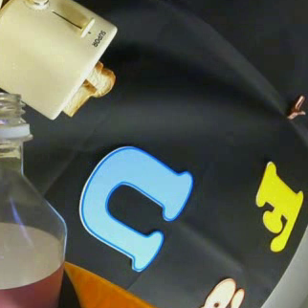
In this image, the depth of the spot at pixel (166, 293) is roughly 0.845 meters.
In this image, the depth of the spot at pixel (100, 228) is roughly 0.768 meters.
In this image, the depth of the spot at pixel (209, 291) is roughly 0.940 meters.
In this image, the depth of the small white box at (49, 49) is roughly 0.387 meters.
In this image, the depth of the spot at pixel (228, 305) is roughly 0.989 meters.
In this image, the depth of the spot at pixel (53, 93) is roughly 0.460 meters.
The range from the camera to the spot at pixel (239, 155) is 1.115 meters.
